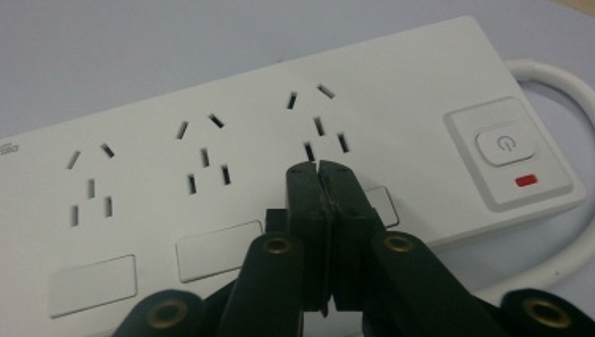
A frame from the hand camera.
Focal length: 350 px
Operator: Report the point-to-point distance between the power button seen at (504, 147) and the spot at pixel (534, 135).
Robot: That's roughly 1.2 cm.
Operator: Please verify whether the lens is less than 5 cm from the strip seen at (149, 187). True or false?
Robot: false
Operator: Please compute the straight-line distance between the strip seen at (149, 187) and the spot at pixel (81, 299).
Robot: Best guess: 4.2 cm.
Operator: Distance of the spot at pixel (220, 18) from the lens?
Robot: 19.0 cm or so.
